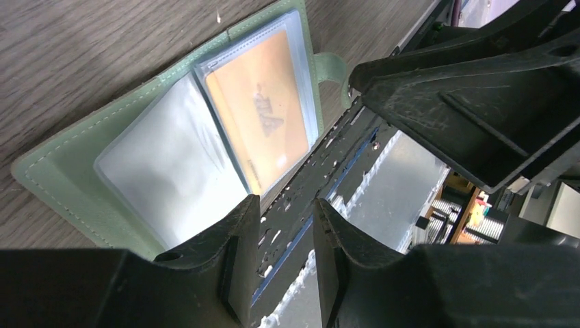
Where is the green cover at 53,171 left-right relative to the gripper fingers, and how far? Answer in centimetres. 8 cm left
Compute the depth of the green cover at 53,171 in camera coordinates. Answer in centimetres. 11 cm
